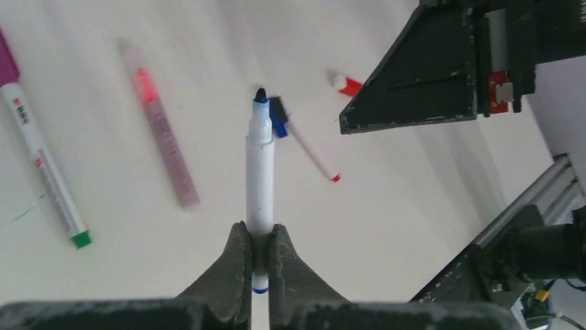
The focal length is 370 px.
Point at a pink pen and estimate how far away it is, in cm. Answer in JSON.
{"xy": [162, 135], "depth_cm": 25.0}
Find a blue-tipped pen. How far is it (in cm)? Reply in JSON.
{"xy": [260, 157], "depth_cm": 10.9}
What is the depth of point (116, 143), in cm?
23.7
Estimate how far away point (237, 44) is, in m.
0.31
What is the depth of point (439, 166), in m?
0.43
